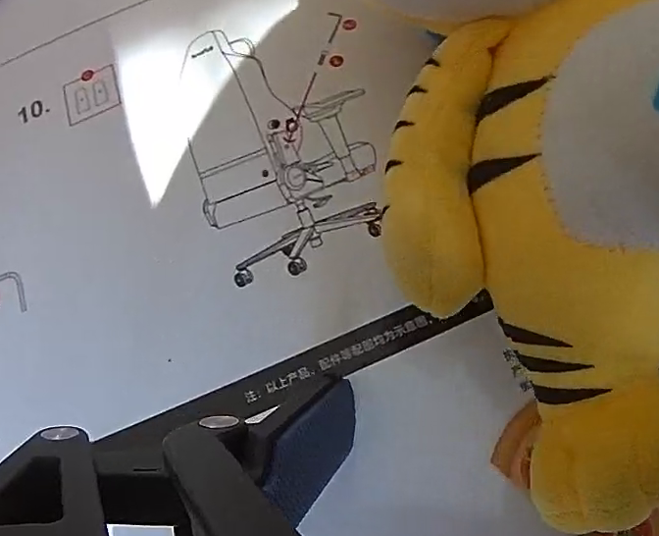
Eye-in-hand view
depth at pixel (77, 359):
0.181m
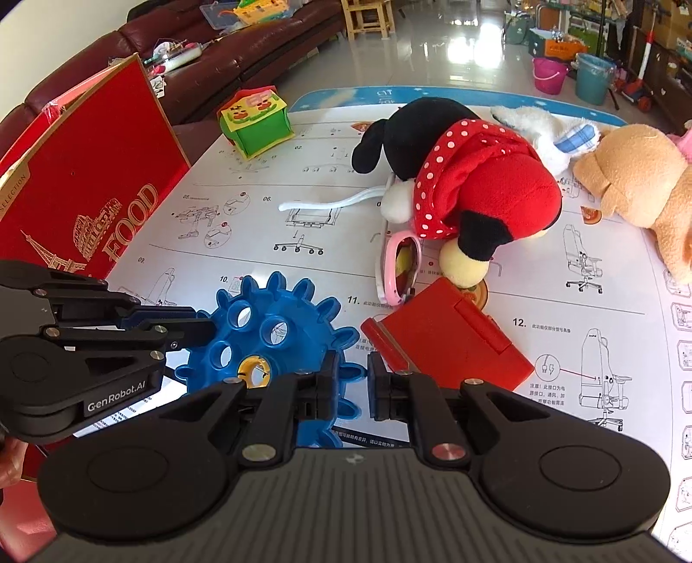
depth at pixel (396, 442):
0.198m
